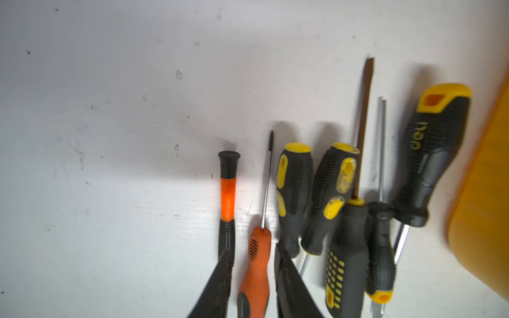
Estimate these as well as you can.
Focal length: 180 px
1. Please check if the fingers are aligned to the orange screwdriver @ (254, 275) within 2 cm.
No
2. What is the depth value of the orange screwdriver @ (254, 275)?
Approx. 13.6 cm
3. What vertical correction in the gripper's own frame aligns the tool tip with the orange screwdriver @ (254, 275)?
Down: 5.0 cm
